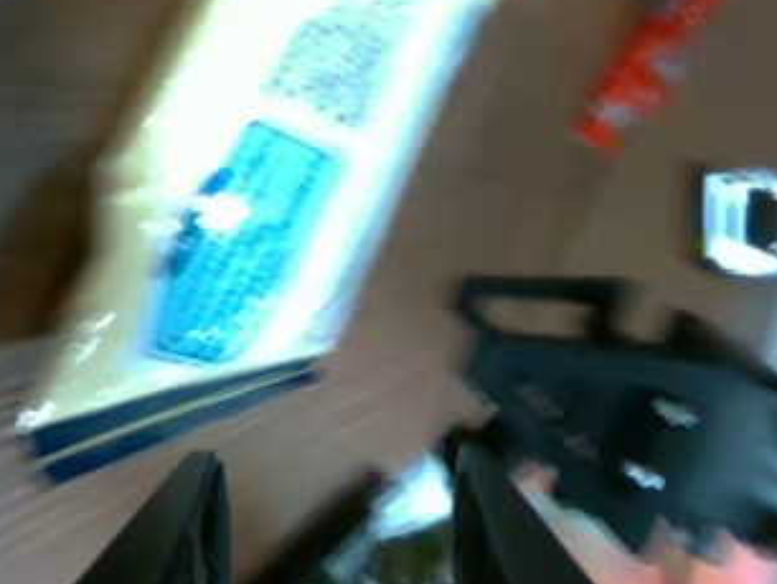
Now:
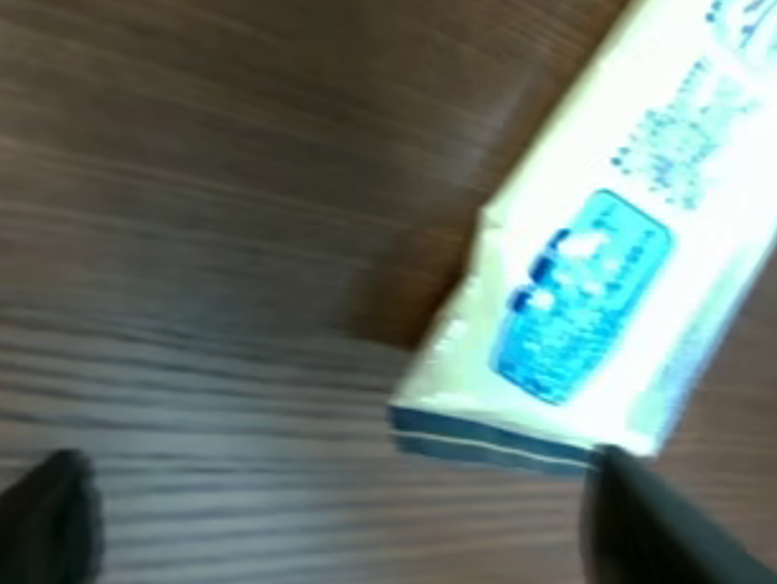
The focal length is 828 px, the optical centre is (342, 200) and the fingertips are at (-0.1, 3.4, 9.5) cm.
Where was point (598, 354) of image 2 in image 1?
[273, 296]
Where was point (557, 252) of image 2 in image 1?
[210, 202]
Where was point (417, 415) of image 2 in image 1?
[67, 426]
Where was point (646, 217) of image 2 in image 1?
[314, 142]
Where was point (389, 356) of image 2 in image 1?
[10, 357]
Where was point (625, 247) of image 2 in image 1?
[294, 180]
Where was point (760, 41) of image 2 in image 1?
out of view
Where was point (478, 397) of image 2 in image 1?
[141, 383]
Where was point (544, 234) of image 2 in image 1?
[191, 185]
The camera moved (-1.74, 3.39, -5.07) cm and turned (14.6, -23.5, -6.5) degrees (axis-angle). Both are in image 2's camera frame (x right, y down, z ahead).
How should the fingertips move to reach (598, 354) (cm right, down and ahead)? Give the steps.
In image 1: (273, 296)
Lens distortion: small
Without the rotation = (273, 296) rotated by (-14.6, 23.5, 6.5) degrees = (606, 546)
Parallax in y = 546 - 354 = 192 px
Pixels from centre = 546 - 200 = 346 px
Depth = (focal length · move down - pixels from centre · move ahead) / parallax = (828 · 3.39 - 346 · (-5.07)) / 192 = (2806.92 - (-1754.22)) / 192 = 4561.14 / 192 = 23.8 cm
Right of the camera = (x - centre x) · depth / focal length = (598 - 342) · 23.8 / 828 = 7.4 cm
Down from the camera = (y - centre y) · depth / focal length = (354 - 200) · 23.8 / 828 = 4.4 cm
From the fingertips = (right, down, depth) - fingertips = (7.4, 4.4, 23.8) - (-0.1, 3.4, 9.5) = (7.5, 1.0, 14.3) cm
If I closed now, would that point be between the fingertips? no
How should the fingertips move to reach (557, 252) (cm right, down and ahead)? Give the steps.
In image 1: (210, 202)
Lens distortion: small
Without the rotation = (210, 202) rotated by (-14.6, 23.5, 6.5) degrees = (546, 427)
Parallax in y = 427 - 252 = 175 px
Pixels from centre = 427 - 200 = 227 px
Depth = (focal length · move down - pixels from centre · move ahead) / parallax = (828 · 3.39 - 227 · (-5.07)) / 175 = (2806.92 - (-1150.89)) / 175 = 3957.81 / 175 = 22.6 cm
Right of the camera = (x - centre x) · depth / focal length = (557 - 342) · 22.6 / 828 = 5.9 cm
Down from the camera = (y - centre y) · depth / focal length = (252 - 200) · 22.6 / 828 = 1.4 cm
From the fingertips = (right, down, depth) - fingertips = (5.9, 1.4, 22.6) - (-0.1, 3.4, 9.5) = (6.0, -2.0, 13.1) cm
If I closed now, would that point be between the fingertips? no
